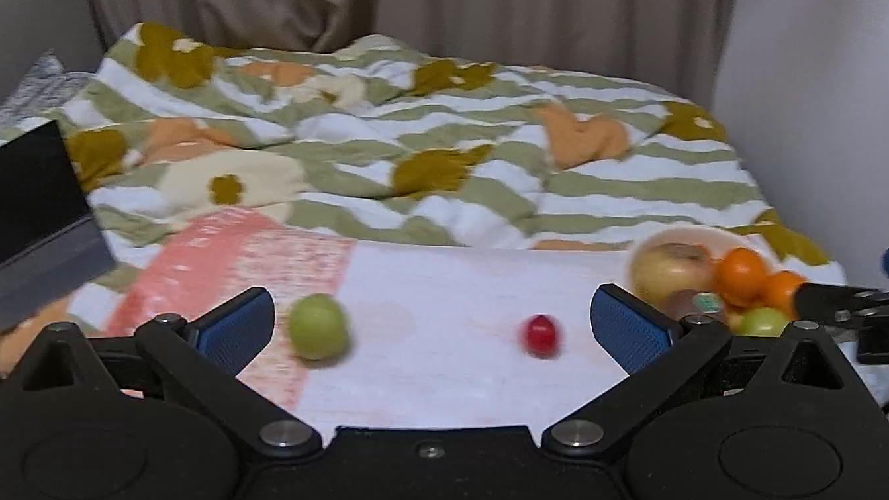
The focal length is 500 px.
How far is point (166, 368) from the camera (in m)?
0.075
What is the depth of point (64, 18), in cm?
121.9
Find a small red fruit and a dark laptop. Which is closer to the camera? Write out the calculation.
Small red fruit: pixel (542, 335), depth ≈ 37.2 cm
Dark laptop: pixel (26, 224), depth ≈ 69.9 cm
Depths: 37.2 < 69.9
Closer: small red fruit
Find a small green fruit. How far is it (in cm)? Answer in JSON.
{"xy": [317, 325], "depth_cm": 35.4}
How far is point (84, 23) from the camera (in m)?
1.320
